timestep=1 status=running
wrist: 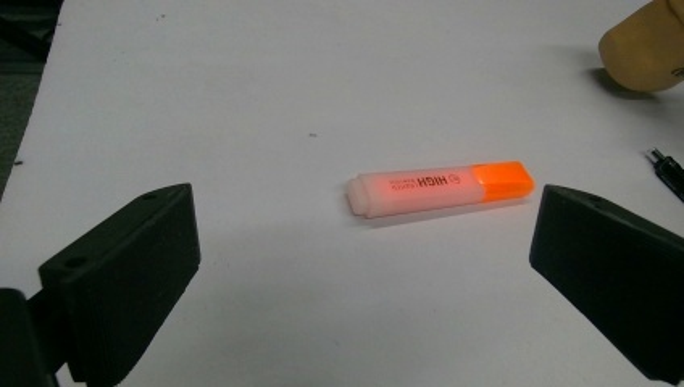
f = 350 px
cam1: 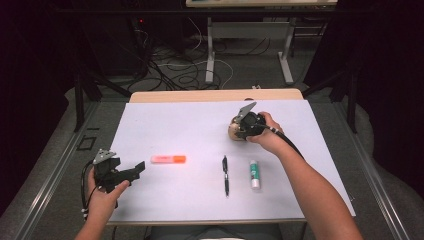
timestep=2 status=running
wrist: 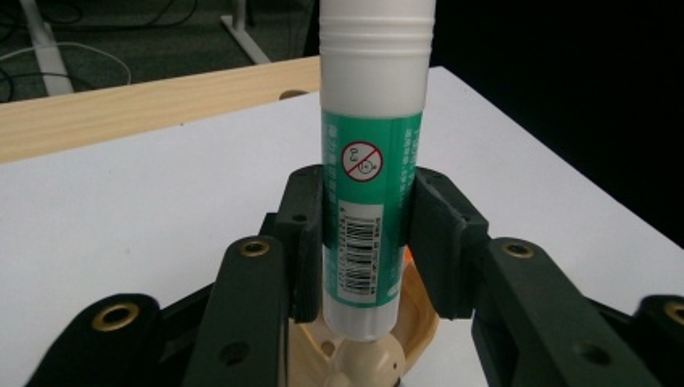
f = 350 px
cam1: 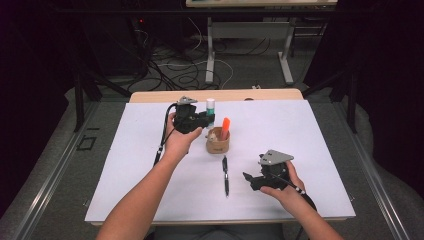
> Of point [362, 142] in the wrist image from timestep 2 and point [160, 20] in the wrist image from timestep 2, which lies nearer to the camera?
Point [362, 142] in the wrist image from timestep 2, I think.
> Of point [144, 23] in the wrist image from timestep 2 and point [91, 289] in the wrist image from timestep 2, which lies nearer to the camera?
Point [91, 289] in the wrist image from timestep 2.
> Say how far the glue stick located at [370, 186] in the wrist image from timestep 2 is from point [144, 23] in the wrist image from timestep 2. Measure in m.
About 1.781 meters.
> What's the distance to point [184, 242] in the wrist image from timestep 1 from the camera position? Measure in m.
Roughly 0.083 meters from the viewpoint.
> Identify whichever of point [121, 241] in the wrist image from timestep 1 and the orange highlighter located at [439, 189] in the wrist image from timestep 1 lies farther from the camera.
The orange highlighter located at [439, 189] in the wrist image from timestep 1 is further.
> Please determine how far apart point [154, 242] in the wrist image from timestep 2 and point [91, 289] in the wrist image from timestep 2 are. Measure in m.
It's about 0.045 meters.
